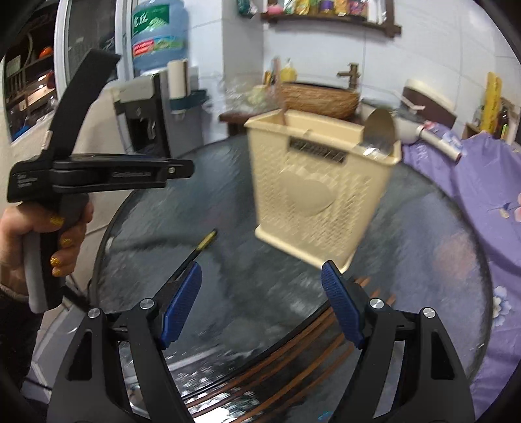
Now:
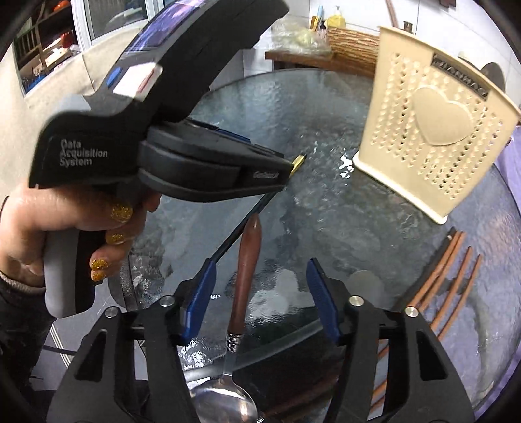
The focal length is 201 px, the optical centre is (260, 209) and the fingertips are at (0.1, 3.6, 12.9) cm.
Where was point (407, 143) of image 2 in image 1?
[288, 214]
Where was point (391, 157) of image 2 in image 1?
[281, 226]
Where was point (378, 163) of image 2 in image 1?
[273, 232]
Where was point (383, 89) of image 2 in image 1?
[259, 174]
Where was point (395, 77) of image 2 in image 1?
[263, 163]
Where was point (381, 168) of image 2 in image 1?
[276, 235]
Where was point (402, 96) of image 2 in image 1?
[273, 177]
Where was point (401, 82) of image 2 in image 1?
[269, 166]
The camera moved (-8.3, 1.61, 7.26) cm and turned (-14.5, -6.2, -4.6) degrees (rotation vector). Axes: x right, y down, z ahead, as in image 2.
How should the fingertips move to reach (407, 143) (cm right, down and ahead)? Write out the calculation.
Match in image 1: (288, 214)
Lens distortion: too large to triangulate
Depth ≈ 14.7 cm
Right of the camera ≈ 14.2 cm
Down from the camera ≈ -6.4 cm
From the fingertips = (right, down, depth) - fingertips = (14.2, -6.4, 14.7) - (0.1, 3.6, 12.9) = (14.1, -10.0, 1.8) cm
If I closed now, would that point be between the fingertips? no
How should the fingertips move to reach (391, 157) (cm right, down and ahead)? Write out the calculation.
Match in image 1: (281, 226)
Lens distortion: too large to triangulate
Depth ≈ 17.1 cm
Right of the camera ≈ 13.6 cm
Down from the camera ≈ -5.4 cm
From the fingertips = (right, down, depth) - fingertips = (13.6, -5.4, 17.1) - (0.1, 3.6, 12.9) = (13.5, -9.0, 4.2) cm
If I closed now, would that point be between the fingertips? no
